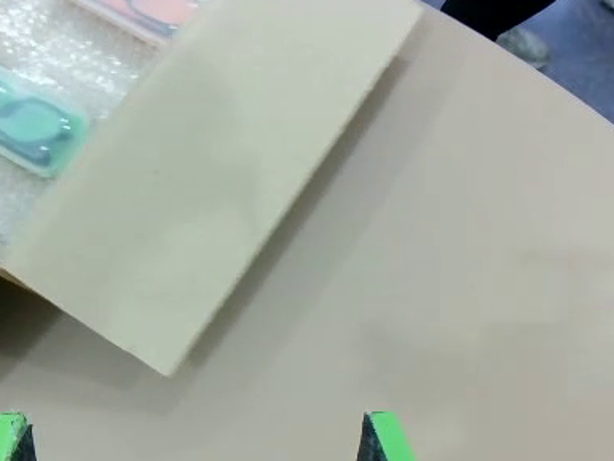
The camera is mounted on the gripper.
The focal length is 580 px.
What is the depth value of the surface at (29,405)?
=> 36.7 centimeters
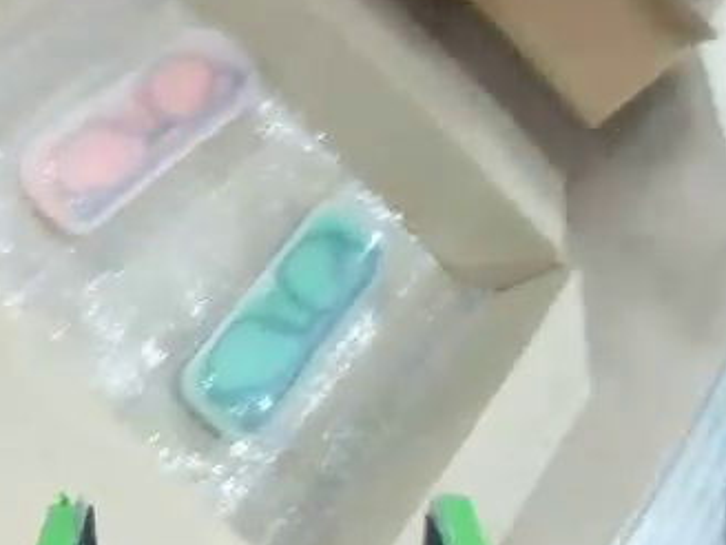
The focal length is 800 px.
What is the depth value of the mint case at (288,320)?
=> 47.2 centimeters
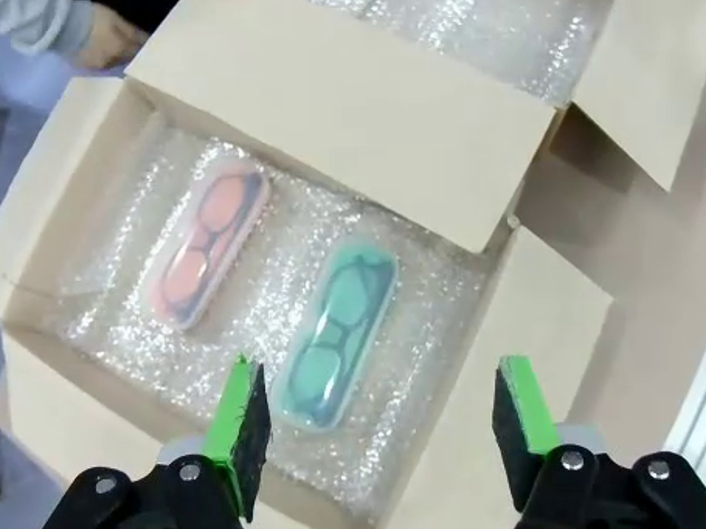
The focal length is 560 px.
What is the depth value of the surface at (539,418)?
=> 11.6 centimeters
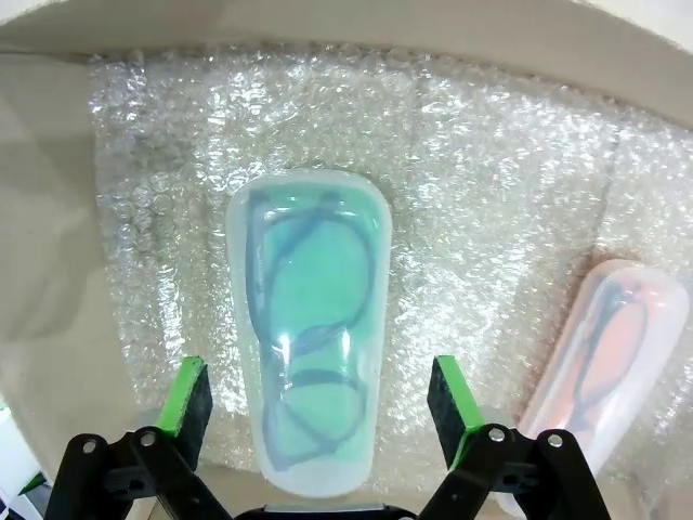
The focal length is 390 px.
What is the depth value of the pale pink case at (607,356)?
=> 15.3 centimeters
